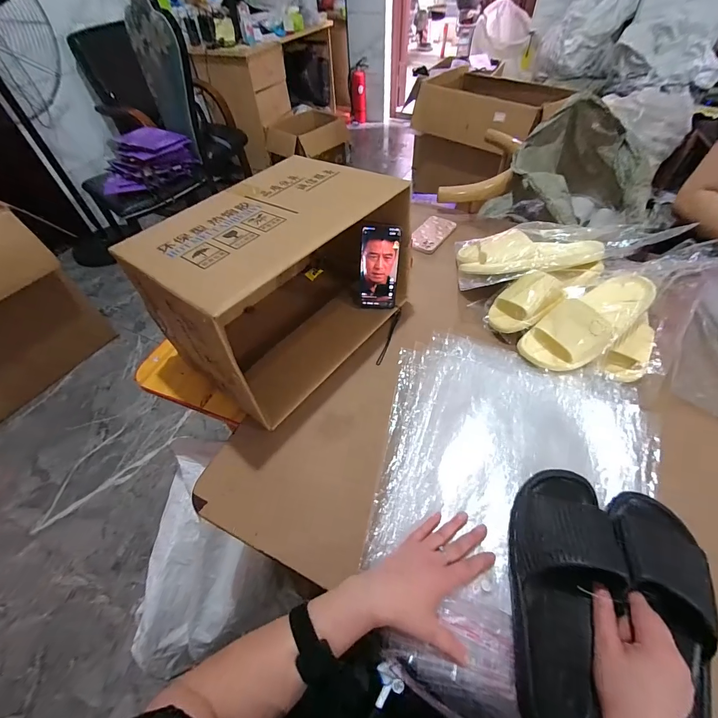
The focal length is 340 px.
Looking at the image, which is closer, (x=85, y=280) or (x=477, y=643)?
(x=477, y=643)

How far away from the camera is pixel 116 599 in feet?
3.363

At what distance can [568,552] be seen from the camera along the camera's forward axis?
393mm

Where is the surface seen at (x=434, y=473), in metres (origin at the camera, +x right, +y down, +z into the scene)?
(0.112, 0.170, 0.504)

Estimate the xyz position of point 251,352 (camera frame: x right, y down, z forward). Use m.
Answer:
(-0.224, -0.014, 0.706)

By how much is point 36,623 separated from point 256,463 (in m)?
1.088

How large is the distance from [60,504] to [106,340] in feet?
2.748

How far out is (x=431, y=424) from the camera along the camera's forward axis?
544 mm

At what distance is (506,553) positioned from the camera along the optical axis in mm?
443

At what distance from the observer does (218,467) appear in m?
0.529

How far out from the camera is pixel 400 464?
51.2 centimetres

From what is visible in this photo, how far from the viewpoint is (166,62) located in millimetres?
1543

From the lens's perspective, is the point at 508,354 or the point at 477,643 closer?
the point at 477,643

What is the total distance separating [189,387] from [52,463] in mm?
1043

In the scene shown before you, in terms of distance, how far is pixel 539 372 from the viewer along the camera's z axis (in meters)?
0.610

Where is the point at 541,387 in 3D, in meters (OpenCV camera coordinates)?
(0.316, 0.050, 0.590)

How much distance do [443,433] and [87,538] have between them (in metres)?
1.279

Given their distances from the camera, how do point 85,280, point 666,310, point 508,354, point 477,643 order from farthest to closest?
point 85,280 → point 666,310 → point 508,354 → point 477,643

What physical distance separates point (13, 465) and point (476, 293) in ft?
5.557

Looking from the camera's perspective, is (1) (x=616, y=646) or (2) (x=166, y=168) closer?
(1) (x=616, y=646)

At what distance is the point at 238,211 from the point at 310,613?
566 millimetres

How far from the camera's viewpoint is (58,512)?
116.8cm

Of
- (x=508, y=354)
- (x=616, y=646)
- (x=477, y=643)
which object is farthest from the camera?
(x=508, y=354)
